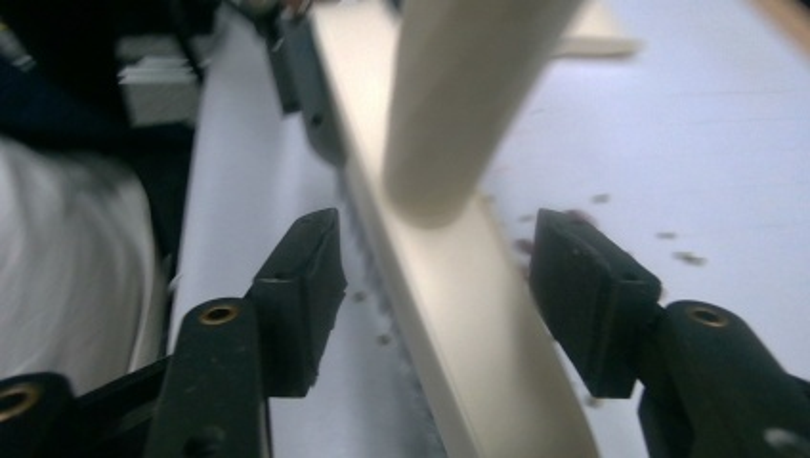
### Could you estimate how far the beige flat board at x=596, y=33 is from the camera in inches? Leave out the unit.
13.6

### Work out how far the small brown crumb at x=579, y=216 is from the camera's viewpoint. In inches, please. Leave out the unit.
9.6

